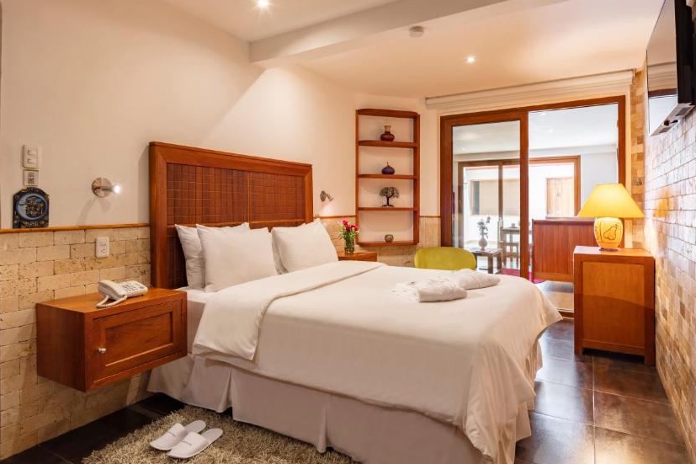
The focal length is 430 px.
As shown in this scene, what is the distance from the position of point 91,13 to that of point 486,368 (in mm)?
2816

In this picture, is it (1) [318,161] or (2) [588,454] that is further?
(1) [318,161]

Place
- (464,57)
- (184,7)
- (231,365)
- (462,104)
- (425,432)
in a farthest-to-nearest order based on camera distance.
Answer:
(462,104) > (464,57) > (184,7) > (231,365) > (425,432)

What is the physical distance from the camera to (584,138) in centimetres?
731

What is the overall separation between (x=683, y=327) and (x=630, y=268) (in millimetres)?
1209

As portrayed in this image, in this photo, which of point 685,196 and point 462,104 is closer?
point 685,196

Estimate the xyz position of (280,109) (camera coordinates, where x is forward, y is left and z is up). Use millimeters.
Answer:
(3900, 607, 1113)

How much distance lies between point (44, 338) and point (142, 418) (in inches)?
28.3

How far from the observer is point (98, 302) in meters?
2.24

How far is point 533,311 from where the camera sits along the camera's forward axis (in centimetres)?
243

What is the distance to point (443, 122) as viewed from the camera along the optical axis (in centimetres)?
525

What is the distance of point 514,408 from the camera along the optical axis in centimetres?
173

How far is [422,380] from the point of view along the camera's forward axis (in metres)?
1.75

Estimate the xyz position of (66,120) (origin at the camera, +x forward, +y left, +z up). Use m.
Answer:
(2.39, 1.53, 0.61)

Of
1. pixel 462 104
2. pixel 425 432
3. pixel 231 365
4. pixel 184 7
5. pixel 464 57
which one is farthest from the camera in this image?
pixel 462 104

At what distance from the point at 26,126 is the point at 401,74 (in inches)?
126

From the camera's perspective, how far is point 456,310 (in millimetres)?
2099

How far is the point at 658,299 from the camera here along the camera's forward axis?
306 cm

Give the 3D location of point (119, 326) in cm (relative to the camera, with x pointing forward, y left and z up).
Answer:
(220, 114, -47)

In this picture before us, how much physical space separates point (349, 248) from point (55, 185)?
104 inches

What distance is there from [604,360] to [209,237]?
315 centimetres

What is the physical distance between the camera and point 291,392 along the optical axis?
2.23m
